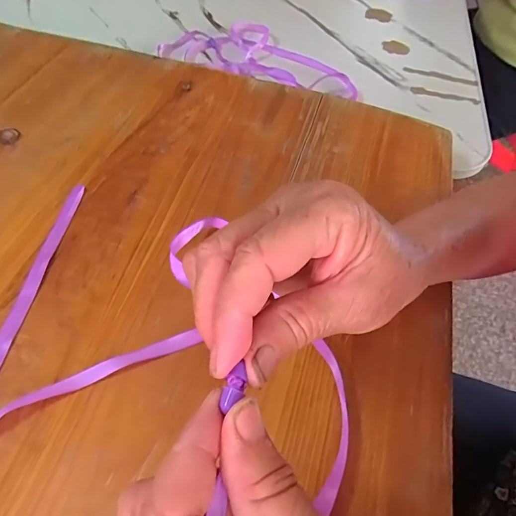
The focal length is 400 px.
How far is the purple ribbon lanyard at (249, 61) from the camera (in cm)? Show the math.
Edges: (158, 47), (358, 92)
Real span ≈ 27.9 cm
Span in pixels = √((358 − 158)² + (92 − 47)²) = 205 px
Depth = focal length × real span ÷ span in pixels = 400 × 27.9 ÷ 205 = 54.4 cm
